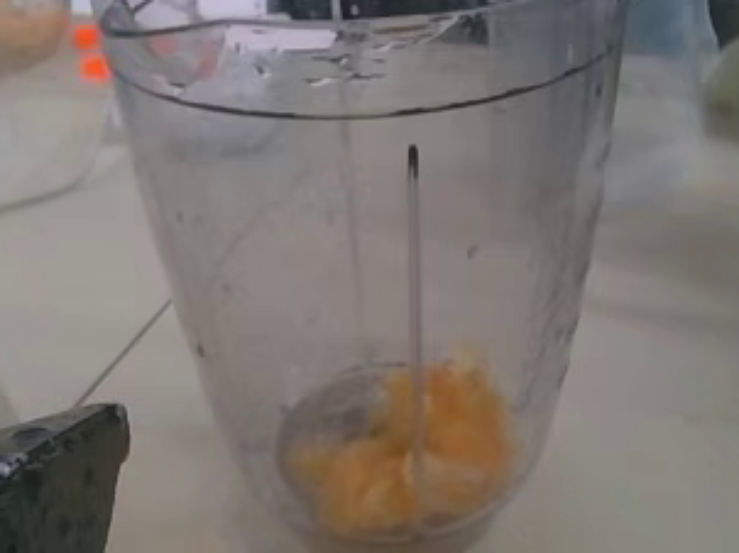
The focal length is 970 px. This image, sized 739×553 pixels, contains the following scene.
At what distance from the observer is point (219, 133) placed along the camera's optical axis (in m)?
0.200

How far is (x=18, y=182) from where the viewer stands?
0.535 metres

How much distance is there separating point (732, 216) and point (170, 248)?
0.328 metres

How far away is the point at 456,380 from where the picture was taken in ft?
0.814

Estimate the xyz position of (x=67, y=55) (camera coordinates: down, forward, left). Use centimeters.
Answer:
(-15.5, 69.4, 21.3)

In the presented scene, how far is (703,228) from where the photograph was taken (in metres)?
0.463

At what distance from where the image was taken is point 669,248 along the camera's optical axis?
1.475ft

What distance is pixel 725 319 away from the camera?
0.402m

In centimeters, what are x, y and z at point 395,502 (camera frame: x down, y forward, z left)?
(6.4, 26.7, -0.7)

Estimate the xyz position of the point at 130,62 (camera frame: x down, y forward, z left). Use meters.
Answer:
(-0.044, 0.203, 0.049)

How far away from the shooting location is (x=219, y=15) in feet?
0.911

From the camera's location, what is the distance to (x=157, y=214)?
0.231 m

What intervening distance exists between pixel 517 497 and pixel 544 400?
0.180 ft

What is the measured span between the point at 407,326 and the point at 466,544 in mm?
105

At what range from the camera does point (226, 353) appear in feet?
0.799
